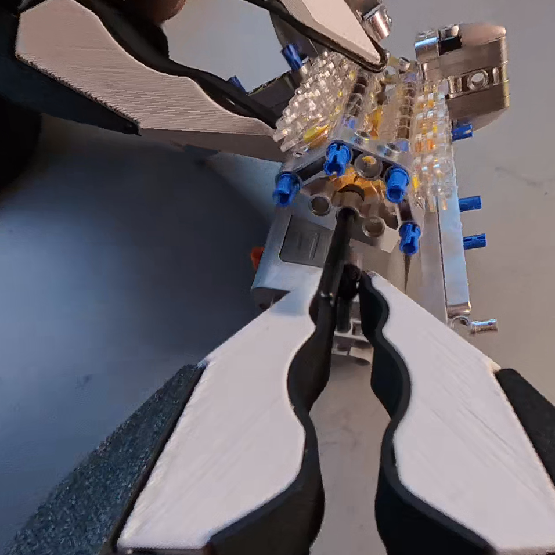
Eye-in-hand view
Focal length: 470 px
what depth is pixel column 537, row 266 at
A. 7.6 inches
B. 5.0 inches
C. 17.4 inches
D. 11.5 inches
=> A
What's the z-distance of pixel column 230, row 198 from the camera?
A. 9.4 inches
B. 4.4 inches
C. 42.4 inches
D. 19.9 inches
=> A
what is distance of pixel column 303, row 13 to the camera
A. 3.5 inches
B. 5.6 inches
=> B
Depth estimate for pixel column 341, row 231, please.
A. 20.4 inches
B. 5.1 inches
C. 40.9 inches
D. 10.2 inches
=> B
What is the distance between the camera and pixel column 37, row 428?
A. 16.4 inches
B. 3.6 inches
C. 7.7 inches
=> C
